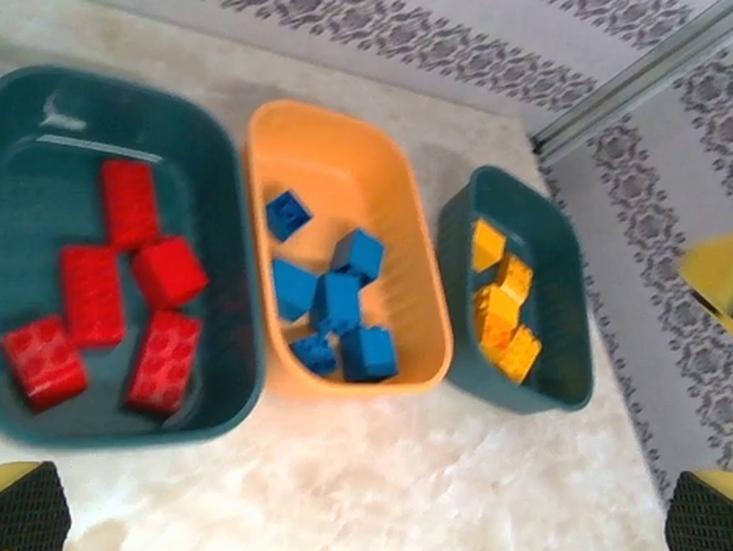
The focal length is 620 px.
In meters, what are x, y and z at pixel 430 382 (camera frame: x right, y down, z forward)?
(0.048, 0.080, 0.467)

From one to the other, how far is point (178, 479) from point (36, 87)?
0.268 metres

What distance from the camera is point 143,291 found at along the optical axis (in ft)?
1.395

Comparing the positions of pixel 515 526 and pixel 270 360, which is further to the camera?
pixel 515 526

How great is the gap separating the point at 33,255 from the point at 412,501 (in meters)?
0.333

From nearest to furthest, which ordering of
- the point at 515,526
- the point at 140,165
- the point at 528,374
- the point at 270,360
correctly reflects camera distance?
the point at 270,360
the point at 140,165
the point at 515,526
the point at 528,374

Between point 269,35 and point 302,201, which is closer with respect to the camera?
point 302,201

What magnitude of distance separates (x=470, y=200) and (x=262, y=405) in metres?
0.273

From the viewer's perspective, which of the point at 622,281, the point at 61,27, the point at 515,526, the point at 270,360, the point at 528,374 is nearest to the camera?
the point at 270,360

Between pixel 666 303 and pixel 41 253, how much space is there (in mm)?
698

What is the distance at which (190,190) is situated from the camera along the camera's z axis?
477mm

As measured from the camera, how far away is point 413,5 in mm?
609

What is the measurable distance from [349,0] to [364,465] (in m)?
0.421

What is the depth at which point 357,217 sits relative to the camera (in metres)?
0.580

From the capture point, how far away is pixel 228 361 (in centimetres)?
41.0

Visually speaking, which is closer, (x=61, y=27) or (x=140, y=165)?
(x=140, y=165)

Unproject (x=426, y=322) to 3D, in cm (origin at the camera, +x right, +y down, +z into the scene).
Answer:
(4.9, 3.9, 51.2)

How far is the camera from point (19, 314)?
37.8 cm

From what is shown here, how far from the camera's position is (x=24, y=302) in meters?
0.383

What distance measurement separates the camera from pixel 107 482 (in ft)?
1.219

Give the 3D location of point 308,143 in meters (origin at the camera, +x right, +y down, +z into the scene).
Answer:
(-0.052, -0.118, 0.551)

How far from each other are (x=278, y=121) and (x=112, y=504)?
314 millimetres

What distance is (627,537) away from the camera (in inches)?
24.74
